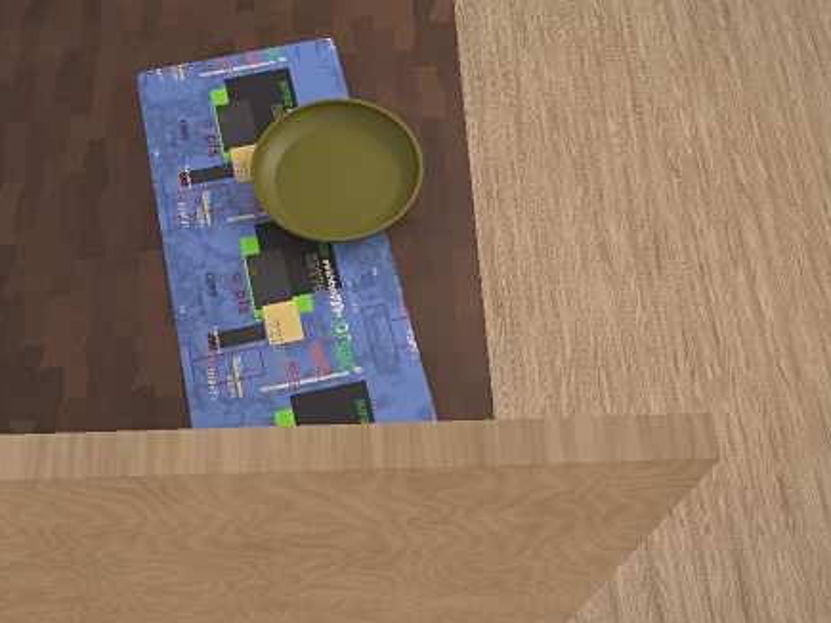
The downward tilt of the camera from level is 62 deg.
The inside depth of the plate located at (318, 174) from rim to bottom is 0.02 m.
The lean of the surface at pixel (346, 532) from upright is 0 deg.
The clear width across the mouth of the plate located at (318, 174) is 0.18 m.
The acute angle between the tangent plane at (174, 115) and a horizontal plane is 0 deg.
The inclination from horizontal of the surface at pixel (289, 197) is 2 deg.
